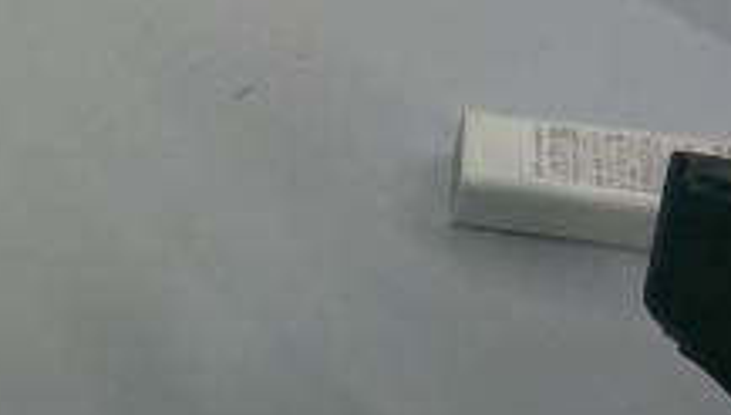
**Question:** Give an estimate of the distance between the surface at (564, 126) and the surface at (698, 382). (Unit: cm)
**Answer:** 5.5 cm.

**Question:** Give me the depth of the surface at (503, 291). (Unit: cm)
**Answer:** 16.5 cm.

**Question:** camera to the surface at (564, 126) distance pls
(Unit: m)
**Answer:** 0.161 m.

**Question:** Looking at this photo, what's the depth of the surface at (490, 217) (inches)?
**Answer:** 6.4 in.

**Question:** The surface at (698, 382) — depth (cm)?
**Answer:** 16.0 cm.

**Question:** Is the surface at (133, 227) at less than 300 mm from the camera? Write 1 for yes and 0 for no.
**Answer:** 1

